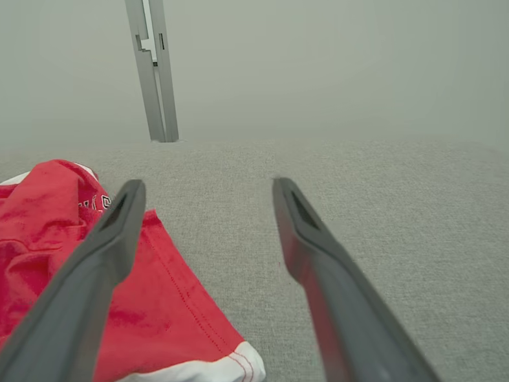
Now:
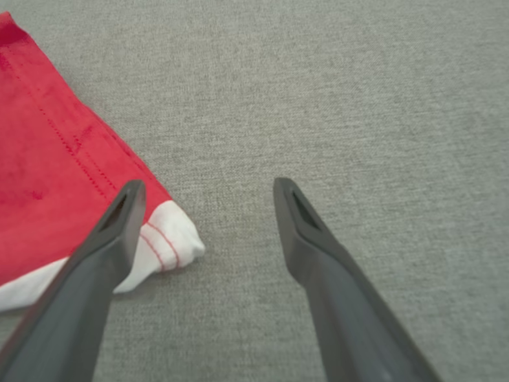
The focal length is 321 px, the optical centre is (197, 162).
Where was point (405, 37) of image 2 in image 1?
[389, 252]
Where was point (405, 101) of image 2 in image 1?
[386, 299]
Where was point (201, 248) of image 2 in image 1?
[263, 374]
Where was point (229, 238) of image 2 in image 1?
[276, 374]
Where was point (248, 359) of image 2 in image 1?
out of view
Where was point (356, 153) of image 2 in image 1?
hidden
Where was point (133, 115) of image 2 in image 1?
[216, 281]
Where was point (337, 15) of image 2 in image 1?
[346, 229]
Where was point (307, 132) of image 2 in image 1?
hidden
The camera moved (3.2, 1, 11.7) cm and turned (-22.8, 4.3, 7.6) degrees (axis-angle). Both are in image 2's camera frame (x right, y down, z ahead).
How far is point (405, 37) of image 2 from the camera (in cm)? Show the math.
In image 1: (389, 252)
Lens distortion: small
Corrected for the turn = (389, 252) rotated by (22.8, -4.3, -7.6) degrees = (356, 98)
Disparity in y = 98 - 37 = 61 px
Pixels from centre = 98 - 162 = -64 px
Depth = (focal length · move down - pixels from centre · move ahead) / disparity = (321 · 1 - (-64) · 11.7) / 61 = (321 - (-748.8)) / 61 = 1069.8 / 61 = 17.5 cm
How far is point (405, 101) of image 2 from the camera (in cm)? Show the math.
In image 1: (386, 299)
Lens distortion: small
Corrected for the turn = (386, 299) rotated by (22.8, -4.3, -7.6) degrees = (350, 140)
Disparity in x = 350 - 405 = -55 px
Pixels from centre = 350 - 197 = 153 px
Depth = (focal length · move right - pixels from centre · move ahead) / disparity = (321 · 3.2 - 153 · 11.7) / (-55) = (1027.2 - 1790.1) / (-55) = -762.9 / (-55) = 13.9 cm
